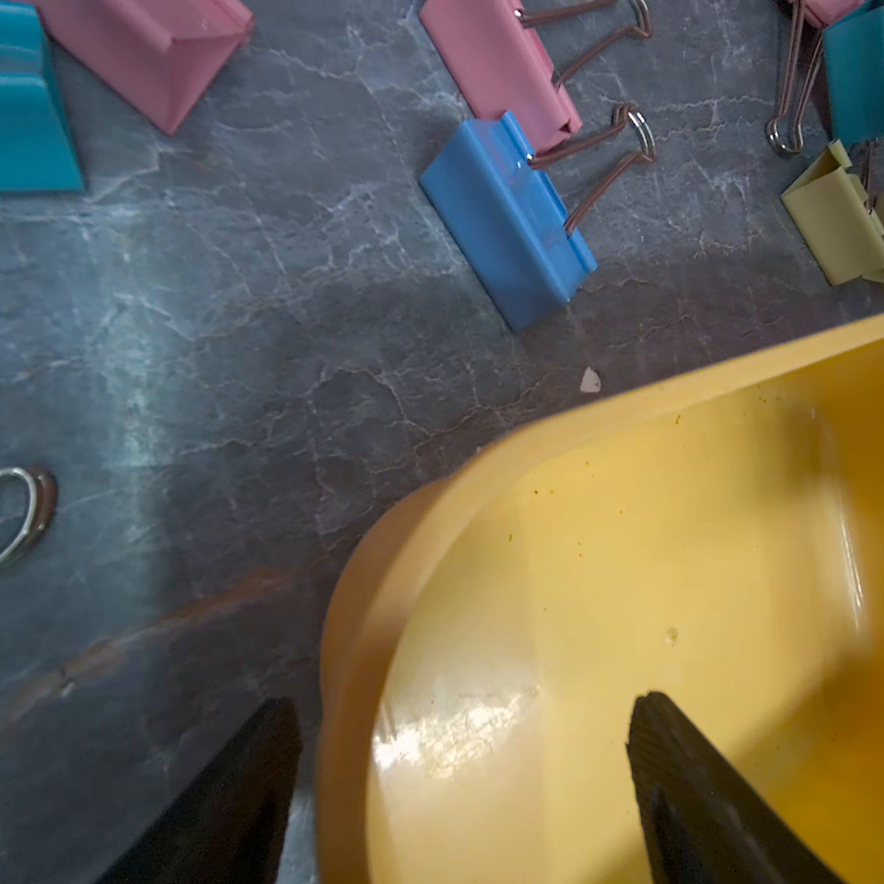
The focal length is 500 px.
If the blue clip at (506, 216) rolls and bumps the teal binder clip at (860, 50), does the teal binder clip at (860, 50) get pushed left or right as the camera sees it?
Right.

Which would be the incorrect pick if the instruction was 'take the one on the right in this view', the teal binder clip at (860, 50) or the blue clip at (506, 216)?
The blue clip.

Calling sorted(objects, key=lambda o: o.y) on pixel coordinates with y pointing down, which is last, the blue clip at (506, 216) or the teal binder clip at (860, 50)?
The blue clip.

